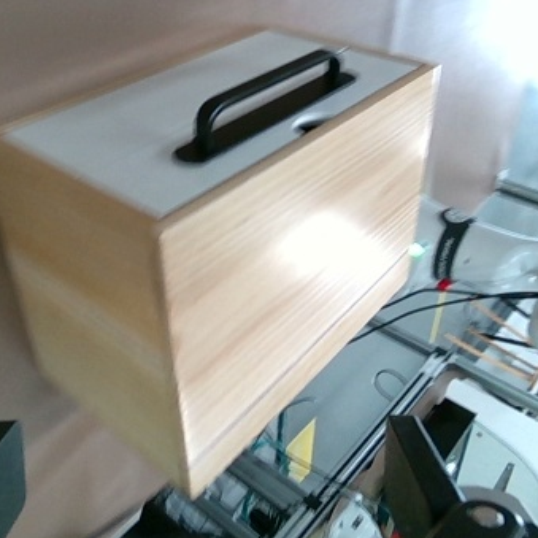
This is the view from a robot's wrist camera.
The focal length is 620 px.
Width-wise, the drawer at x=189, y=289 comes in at 39.6 centimetres.
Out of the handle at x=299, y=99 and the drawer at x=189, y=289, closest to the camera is the drawer.
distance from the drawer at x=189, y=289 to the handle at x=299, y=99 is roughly 19.2 centimetres
